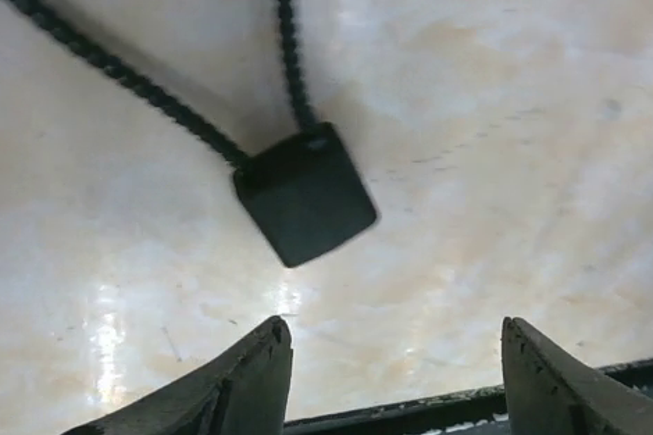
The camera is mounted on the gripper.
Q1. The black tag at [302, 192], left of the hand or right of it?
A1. Left.

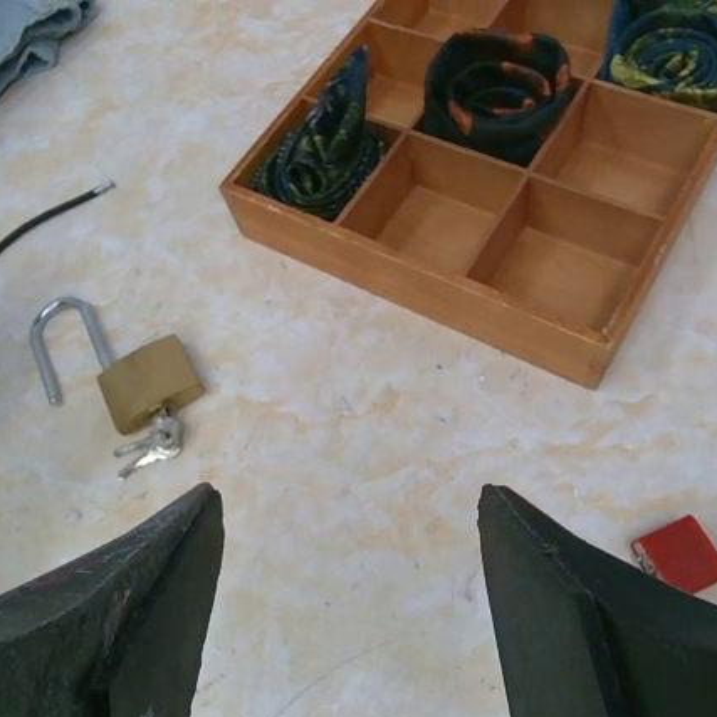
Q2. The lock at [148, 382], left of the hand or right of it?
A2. Left.

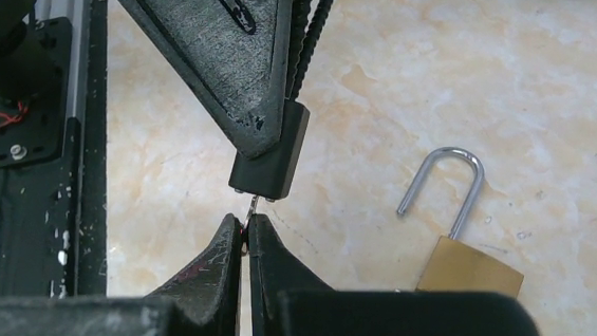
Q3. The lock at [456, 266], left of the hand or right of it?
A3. Right.

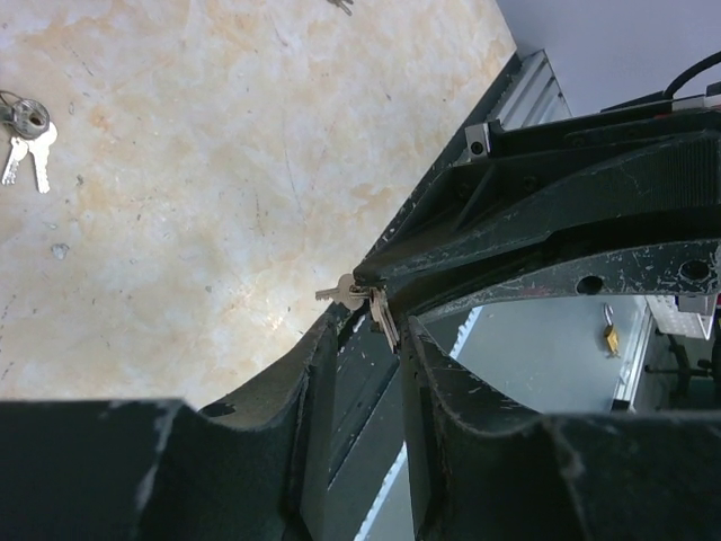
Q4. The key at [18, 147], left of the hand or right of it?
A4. Left.

